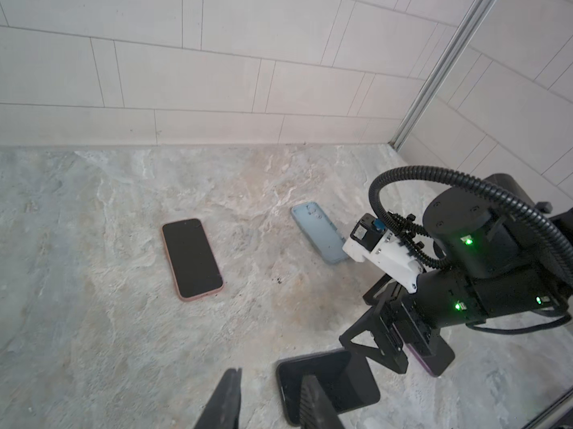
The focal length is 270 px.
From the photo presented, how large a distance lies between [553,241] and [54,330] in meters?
0.515

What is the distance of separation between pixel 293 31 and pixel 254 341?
59.9 centimetres

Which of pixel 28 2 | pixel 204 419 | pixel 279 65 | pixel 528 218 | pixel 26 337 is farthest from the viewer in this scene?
pixel 279 65

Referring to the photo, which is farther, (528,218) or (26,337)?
(26,337)

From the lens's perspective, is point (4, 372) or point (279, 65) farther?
point (279, 65)

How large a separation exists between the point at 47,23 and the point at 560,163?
1.048 metres

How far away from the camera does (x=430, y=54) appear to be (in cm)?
81.7

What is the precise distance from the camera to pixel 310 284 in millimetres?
491

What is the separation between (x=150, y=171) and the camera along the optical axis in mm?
564

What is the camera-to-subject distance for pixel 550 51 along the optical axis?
2.152 ft

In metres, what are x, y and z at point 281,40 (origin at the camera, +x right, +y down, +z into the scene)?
(-0.015, -0.359, 0.615)

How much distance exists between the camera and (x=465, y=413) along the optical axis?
1.377 feet

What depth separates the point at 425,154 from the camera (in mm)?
929

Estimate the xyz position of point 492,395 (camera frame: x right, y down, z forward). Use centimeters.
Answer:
(34.0, 28.0, 45.4)

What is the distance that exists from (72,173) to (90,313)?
29.0 cm

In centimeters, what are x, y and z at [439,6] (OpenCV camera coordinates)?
(37.7, -48.1, 72.1)

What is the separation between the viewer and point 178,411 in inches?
12.34

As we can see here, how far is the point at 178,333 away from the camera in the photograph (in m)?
0.372

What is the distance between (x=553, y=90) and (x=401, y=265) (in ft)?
2.162

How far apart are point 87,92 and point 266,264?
18.67 inches

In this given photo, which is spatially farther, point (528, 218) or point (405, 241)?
point (405, 241)

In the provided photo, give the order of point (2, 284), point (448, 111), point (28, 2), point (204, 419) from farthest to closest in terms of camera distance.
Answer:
1. point (448, 111)
2. point (28, 2)
3. point (2, 284)
4. point (204, 419)

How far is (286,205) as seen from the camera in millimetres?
613
